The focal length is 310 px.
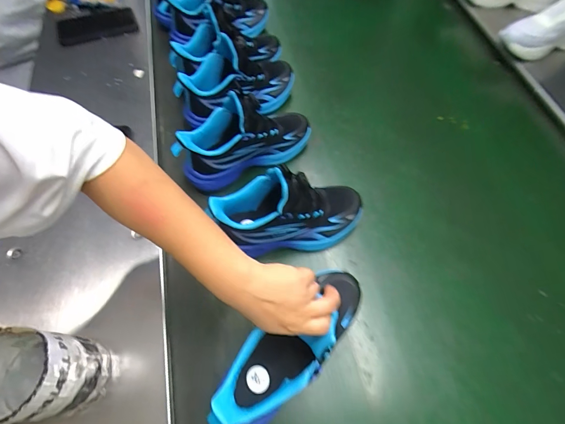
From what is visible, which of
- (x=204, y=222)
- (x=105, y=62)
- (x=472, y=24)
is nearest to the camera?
(x=204, y=222)

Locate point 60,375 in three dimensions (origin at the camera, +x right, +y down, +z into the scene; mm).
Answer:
(-218, 161, 306)

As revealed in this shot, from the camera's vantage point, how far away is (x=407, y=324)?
447 millimetres

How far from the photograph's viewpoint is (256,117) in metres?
0.491

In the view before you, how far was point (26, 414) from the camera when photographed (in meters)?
0.285

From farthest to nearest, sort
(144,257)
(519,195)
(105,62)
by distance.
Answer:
(105,62)
(519,195)
(144,257)

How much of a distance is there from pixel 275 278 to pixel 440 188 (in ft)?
1.304

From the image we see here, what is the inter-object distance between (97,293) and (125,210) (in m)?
0.241

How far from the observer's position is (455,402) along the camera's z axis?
39.9cm

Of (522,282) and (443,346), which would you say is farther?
(522,282)

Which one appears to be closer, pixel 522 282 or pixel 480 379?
pixel 480 379

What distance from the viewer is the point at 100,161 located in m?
0.259

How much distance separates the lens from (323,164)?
0.580 m

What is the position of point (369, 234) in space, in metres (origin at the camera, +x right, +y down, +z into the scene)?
(0.143, 0.036, 0.511)

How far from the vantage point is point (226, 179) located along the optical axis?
0.524 meters

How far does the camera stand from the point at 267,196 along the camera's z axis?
0.465m

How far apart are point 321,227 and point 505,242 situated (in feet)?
1.050

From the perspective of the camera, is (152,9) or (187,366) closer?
(187,366)

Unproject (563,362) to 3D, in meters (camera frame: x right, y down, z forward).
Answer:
(0.388, 0.208, 0.428)

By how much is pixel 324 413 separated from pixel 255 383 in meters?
0.102

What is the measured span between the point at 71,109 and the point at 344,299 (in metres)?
0.359

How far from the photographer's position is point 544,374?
42.0 cm

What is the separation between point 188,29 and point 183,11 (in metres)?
0.035
